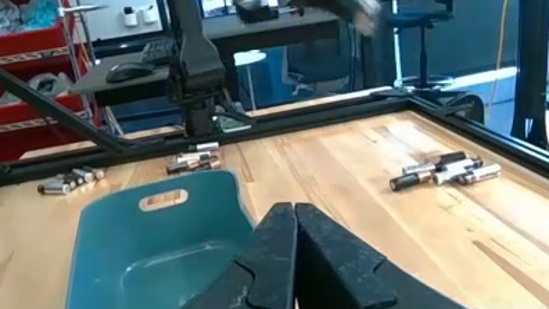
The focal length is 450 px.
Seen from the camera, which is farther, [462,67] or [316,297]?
[462,67]

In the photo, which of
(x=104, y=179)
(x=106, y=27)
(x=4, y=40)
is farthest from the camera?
(x=106, y=27)

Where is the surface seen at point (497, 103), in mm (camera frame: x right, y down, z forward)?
(1608, -373, 3318)

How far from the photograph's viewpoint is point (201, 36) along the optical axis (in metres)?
0.69

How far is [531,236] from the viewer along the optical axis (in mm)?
413

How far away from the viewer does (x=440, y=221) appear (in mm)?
456

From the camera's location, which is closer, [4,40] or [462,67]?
[4,40]

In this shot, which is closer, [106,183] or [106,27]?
[106,183]

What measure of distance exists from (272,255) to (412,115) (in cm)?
74.0

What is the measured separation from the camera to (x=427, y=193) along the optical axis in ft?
1.68

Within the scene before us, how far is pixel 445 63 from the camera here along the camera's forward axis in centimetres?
365.0

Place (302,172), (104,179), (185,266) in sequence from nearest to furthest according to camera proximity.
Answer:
(185,266)
(302,172)
(104,179)

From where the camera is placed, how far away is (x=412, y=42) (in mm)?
3588

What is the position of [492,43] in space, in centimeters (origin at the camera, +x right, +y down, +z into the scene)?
(172.1, -87.8, 360.7)

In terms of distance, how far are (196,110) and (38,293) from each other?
15.43 inches

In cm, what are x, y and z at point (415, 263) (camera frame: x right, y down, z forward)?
(12.1, 9.4, 39.6)

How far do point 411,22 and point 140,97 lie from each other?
280.0cm

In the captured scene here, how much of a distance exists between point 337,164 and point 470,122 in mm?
219

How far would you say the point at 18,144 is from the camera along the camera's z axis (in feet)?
4.95

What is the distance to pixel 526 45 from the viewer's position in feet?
7.35

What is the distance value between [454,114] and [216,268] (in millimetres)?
477

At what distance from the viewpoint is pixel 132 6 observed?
2.92m

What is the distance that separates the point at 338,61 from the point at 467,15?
3.739 feet
